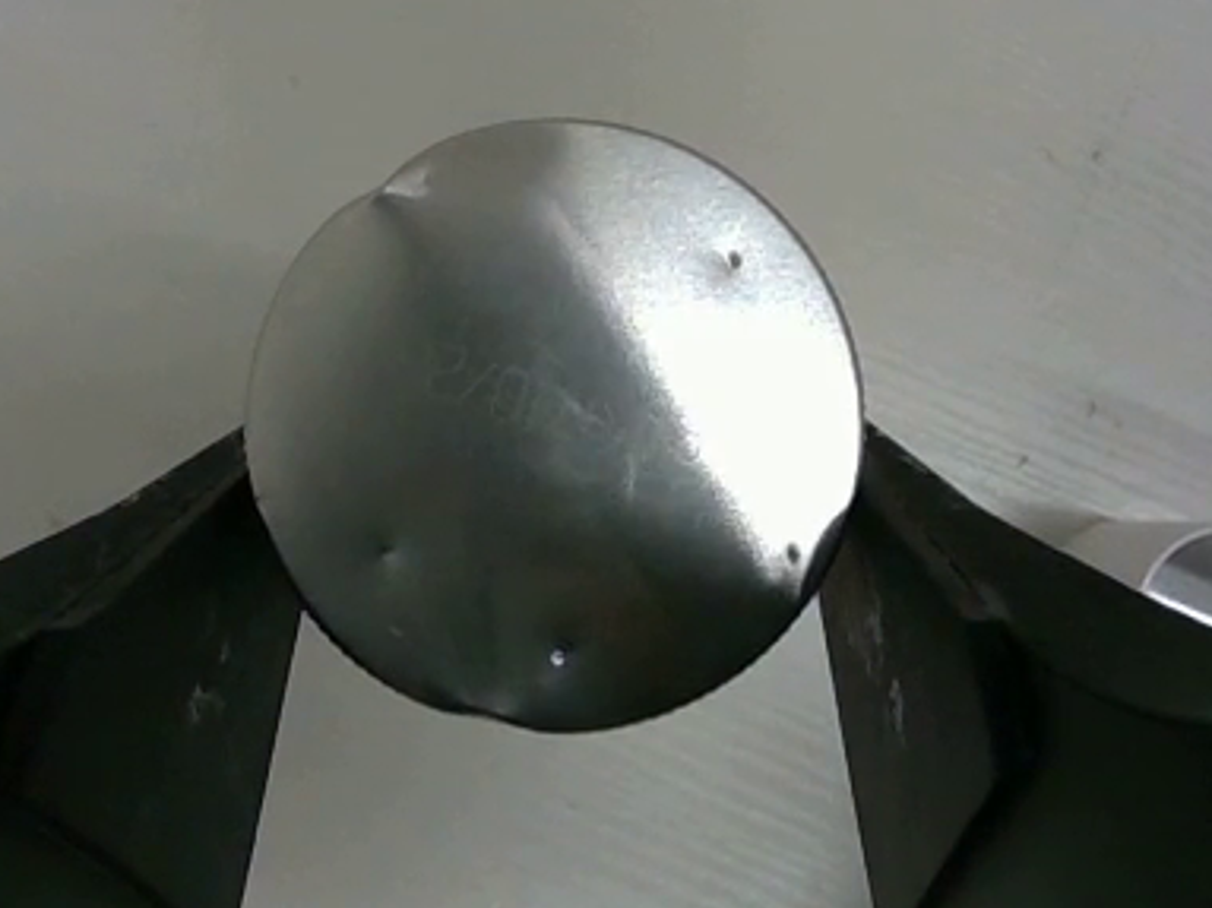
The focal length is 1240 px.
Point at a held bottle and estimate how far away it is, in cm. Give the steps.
Location: (552, 384)
Endpoints: (305, 596), (811, 259)
Apparent size = sqrt((811 - 305)^2 + (596 - 259)^2) = 608 px
True size ≈ 5.5 cm
Depth = focal length * true size / apparent size = 1240 * 5.5 / 608 = 11.2 cm
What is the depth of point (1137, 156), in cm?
28.1
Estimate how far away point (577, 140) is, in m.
0.116
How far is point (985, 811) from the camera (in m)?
0.081
